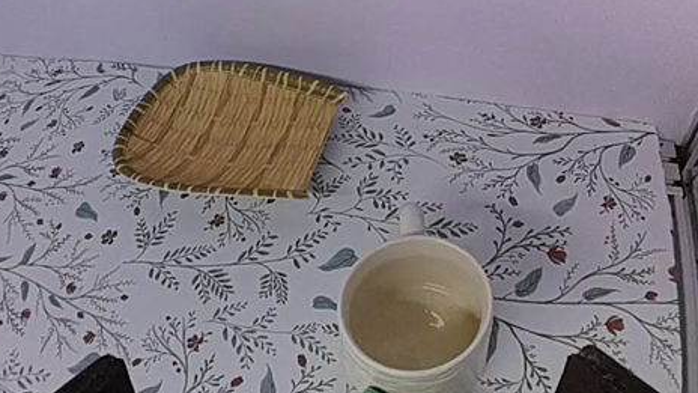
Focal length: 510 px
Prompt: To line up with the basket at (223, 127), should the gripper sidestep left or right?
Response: Left

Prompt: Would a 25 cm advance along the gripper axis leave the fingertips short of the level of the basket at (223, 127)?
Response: Yes

